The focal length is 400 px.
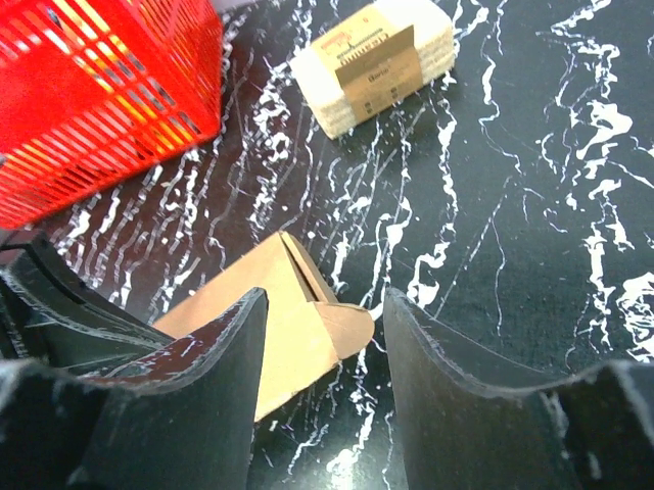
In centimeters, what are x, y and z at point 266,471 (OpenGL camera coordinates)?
(-4.8, -16.3, -29.1)

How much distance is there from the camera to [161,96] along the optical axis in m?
0.431

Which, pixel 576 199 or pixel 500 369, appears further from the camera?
pixel 576 199

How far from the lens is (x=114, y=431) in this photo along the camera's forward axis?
49 millimetres

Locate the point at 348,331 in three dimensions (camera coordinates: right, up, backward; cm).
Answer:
(1.1, -4.9, -23.9)

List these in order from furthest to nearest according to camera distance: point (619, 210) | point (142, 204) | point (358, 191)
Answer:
point (142, 204) > point (358, 191) > point (619, 210)

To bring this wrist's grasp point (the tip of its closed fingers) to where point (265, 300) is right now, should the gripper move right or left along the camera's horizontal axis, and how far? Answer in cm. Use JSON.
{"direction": "left", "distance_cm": 2.2}

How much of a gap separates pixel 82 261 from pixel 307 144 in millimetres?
323

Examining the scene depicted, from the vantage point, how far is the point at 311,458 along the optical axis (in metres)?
0.283

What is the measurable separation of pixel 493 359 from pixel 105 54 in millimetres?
444

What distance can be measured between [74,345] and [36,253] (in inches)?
2.13

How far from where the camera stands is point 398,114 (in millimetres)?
402

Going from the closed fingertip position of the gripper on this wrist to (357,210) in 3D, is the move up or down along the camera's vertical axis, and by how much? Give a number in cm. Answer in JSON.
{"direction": "up", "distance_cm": 5.5}

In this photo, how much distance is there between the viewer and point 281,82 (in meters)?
0.508

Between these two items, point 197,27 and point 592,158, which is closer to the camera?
point 592,158

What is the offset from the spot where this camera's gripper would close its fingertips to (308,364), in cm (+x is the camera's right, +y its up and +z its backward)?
(-1.1, -4.4, -7.0)

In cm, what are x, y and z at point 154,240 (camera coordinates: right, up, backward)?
(-20.4, 1.0, -46.2)

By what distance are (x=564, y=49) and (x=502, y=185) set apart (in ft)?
0.505

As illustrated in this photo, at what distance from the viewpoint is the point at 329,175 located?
15.82 inches

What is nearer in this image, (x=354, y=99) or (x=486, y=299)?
(x=486, y=299)

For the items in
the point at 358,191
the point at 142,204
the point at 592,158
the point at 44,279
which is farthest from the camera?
the point at 142,204

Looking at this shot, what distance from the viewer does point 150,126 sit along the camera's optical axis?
467mm

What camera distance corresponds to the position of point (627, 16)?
0.349 metres

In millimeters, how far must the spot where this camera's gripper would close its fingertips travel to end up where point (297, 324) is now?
90

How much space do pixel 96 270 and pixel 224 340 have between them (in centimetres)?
46.5

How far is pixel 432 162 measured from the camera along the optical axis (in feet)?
1.176

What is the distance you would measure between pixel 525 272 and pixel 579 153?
10.8cm
